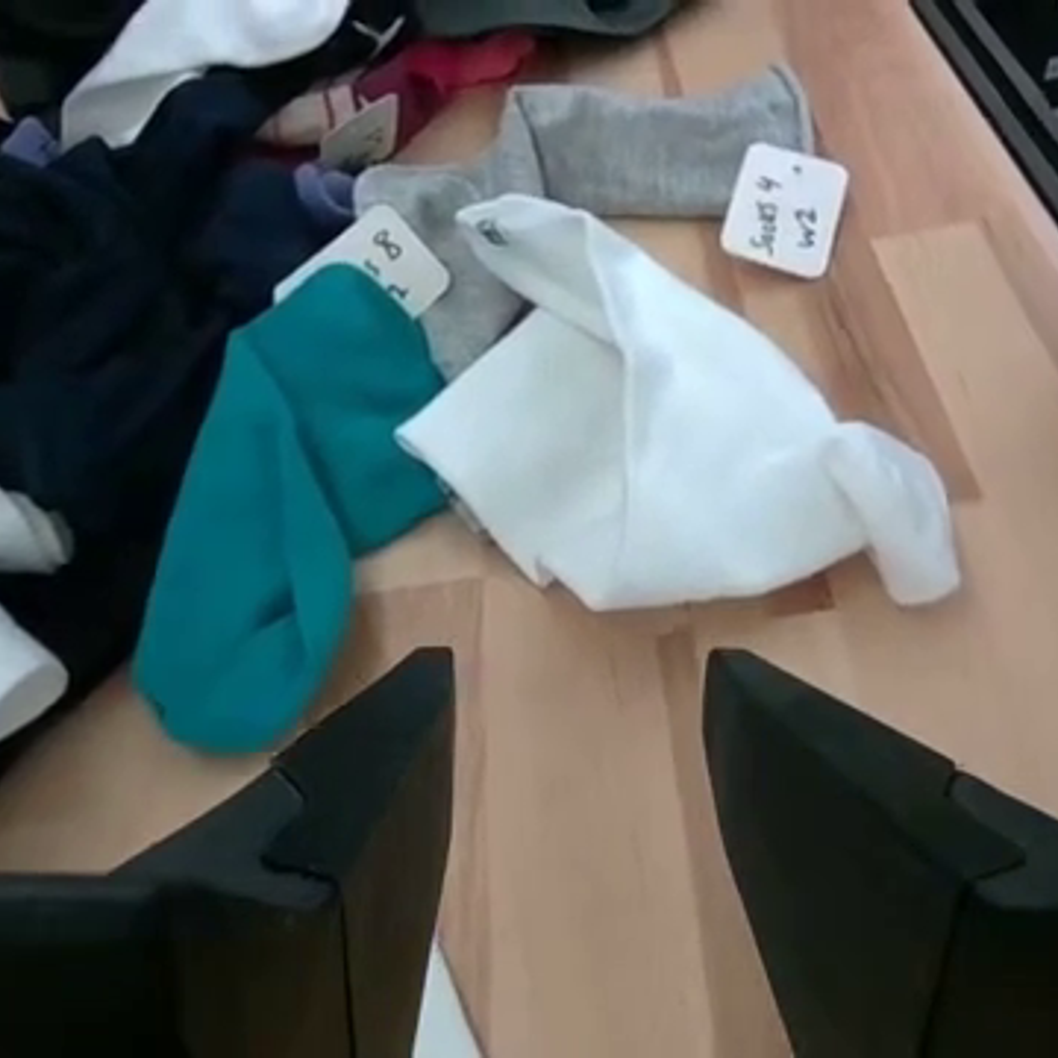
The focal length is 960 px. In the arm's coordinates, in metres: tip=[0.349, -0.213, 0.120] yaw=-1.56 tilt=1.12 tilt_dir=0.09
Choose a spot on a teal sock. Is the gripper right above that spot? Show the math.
Teal sock: at (280, 515)
Spot straight below the gripper: (642, 1008)
Error right in the picture ≈ -0.082 m
Error up in the picture ≈ 0.121 m
Picture right, in the arm's axes = (cos(yaw), sin(yaw)) = (cos(-1.56), sin(-1.56)) = (0.011, -1.000)
Picture up, in the arm's axes = (-sin(yaw), cos(yaw)) = (1.000, 0.011)
Move = error right × picture right + error up × picture up = -0.082 × (0.011, -1.000) + 0.121 × (1.000, 0.011) = (0.120, 0.083) m
Goal = tip + move = (0.349, -0.213) + (0.120, 0.083) = (0.469, -0.130) m
Distance to move = √(0.120² + 0.083²) = 0.146 m
Lined up (within 0.02 m)? 0.146 ≥ 0.02, so no
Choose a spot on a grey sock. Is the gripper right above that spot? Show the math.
Grey sock: at (618, 148)
Spot straight below the gripper: (642, 1008)
Error right in the picture ≈ 0.025 m (measured parallel to the ground, though from here the point appears left of the landing spot)
Error up in the picture ≈ 0.266 m
Picture right, in the arm's axes = (cos(yaw), sin(yaw)) = (cos(-1.56), sin(-1.56)) = (0.011, -1.000)
Picture up, in the arm's axes = (-sin(yaw), cos(yaw)) = (1.000, 0.011)
Move = error right × picture right + error up × picture up = 0.025 × (0.011, -1.000) + 0.266 × (1.000, 0.011) = (0.266, -0.022) m
Goal = tip + move = (0.349, -0.213) + (0.266, -0.022) = (0.615, -0.235) m
Distance to move = √(0.266² + (-0.022)²) = 0.267 m
Lined up (within 0.02 m)? 0.267 ≥ 0.02, so no
